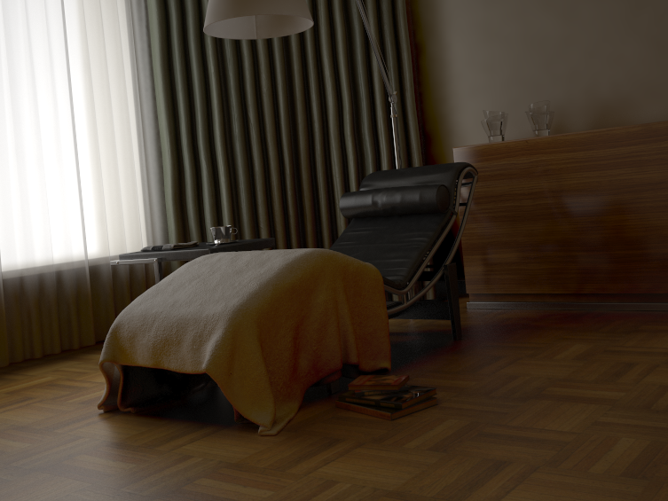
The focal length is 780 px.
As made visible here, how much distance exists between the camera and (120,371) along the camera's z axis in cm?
281

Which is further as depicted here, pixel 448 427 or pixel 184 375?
pixel 184 375

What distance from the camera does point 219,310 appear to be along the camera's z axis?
8.32 ft

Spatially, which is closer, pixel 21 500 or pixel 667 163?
pixel 21 500

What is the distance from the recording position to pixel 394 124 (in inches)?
164

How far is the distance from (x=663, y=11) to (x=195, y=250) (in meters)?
2.66

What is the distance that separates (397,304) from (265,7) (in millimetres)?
1503

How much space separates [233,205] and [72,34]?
127 cm

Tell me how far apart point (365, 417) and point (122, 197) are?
2.43m

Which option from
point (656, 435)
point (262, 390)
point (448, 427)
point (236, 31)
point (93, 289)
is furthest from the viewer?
point (93, 289)

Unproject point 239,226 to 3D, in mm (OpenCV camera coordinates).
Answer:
(-543, -142, 4583)

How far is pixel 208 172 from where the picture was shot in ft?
14.8

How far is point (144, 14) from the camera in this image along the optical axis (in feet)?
14.8

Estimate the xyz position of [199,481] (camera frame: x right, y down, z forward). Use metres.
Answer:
(-0.34, 0.59, 2.08)

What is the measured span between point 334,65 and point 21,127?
1.78m

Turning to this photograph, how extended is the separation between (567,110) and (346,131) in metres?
1.29

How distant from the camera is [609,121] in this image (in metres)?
4.15

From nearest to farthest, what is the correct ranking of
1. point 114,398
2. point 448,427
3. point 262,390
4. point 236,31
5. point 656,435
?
point 656,435, point 448,427, point 262,390, point 114,398, point 236,31

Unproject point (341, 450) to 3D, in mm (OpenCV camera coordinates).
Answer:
(24, 545, 2193)

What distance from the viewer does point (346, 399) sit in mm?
2596

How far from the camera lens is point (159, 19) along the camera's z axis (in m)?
4.43

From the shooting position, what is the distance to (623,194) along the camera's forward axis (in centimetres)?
372
